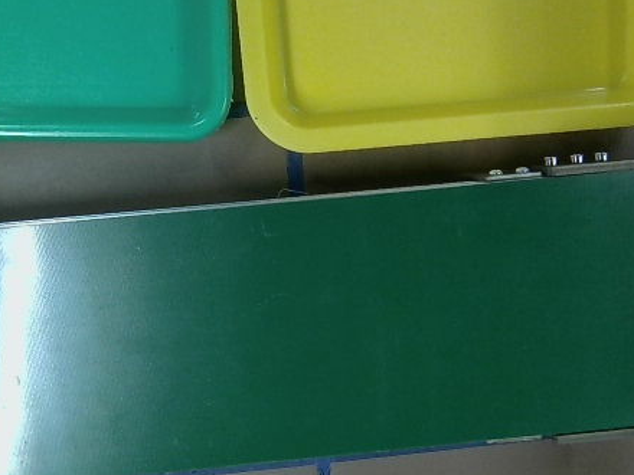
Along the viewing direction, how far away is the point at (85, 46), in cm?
41.0
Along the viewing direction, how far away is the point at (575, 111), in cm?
40.3
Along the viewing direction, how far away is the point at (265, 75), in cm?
39.2
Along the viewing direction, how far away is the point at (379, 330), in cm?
37.7
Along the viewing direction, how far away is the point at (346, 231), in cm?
36.9
